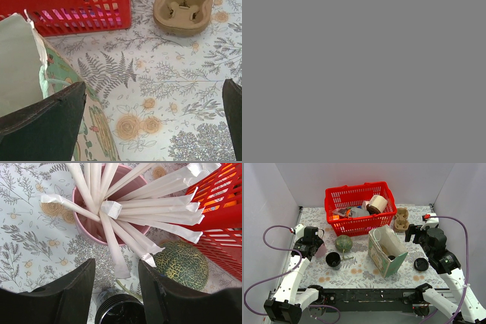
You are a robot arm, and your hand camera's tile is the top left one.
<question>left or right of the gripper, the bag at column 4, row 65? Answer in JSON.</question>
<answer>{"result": "left"}</answer>
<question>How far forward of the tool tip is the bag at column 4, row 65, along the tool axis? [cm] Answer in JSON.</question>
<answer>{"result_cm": 8.6}</answer>
